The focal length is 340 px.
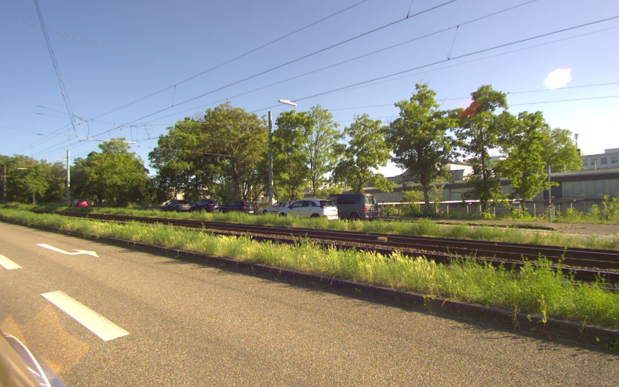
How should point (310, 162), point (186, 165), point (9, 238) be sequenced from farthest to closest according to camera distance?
1. point (186, 165)
2. point (310, 162)
3. point (9, 238)

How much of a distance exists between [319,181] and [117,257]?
32.6 m

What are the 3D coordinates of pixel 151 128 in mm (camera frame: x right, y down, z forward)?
(-11888, -4788, 25660)

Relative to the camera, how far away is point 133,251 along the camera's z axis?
9855mm

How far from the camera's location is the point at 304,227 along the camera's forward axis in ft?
53.5

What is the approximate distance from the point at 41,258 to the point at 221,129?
31116mm

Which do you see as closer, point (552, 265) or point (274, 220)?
point (552, 265)

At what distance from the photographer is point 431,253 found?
9063mm

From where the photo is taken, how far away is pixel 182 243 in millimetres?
9060

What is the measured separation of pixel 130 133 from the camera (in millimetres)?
25602

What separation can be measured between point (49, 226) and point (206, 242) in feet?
46.6

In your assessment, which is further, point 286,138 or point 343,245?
point 286,138

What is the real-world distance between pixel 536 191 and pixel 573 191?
19073 millimetres

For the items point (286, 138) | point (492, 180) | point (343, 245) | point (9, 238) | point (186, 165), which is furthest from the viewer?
point (186, 165)

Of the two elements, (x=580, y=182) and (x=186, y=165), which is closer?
(x=580, y=182)

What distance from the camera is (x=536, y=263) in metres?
7.53

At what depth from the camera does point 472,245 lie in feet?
34.9

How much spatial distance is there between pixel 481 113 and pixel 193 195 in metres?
40.4

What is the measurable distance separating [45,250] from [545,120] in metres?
28.4

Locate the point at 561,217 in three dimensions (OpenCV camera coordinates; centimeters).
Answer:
(1784, 162, 2429)

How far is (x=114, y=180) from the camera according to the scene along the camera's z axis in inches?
2481

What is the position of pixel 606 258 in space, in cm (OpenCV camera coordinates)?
(742, 157, 859)

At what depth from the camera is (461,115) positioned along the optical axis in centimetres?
2734
